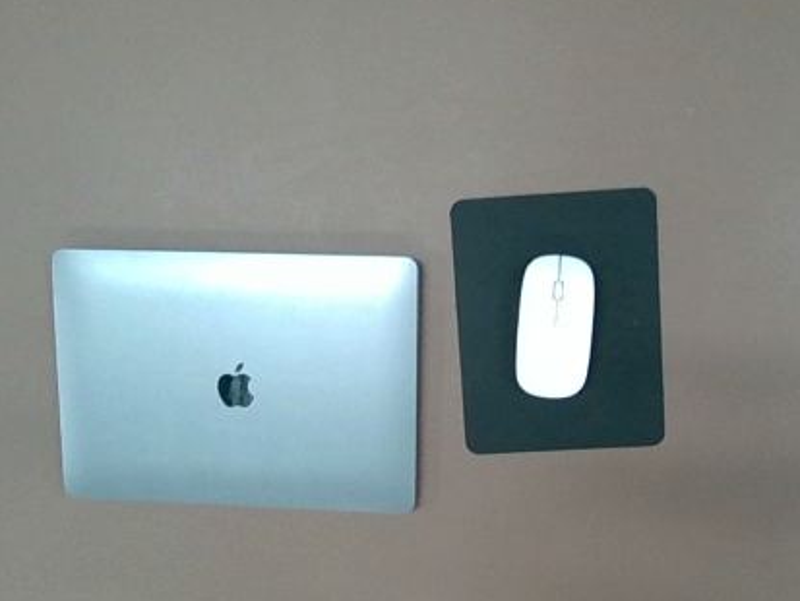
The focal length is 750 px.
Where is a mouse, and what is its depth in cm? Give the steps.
Pixel: (554, 328)
Opposite edges: (548, 398), (562, 254)
Size in pixels = sqrt((562 - 548)^2 + (398 - 254)^2) = 145 px
Actual size ≈ 11.5 cm
Depth = focal length * actual size / size in pixels = 750 * 11.5 / 145 = 59.5 cm
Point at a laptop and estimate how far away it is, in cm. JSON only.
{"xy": [239, 380], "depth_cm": 62.1}
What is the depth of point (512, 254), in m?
0.605
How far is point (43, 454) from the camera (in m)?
0.643
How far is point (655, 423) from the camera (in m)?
0.618
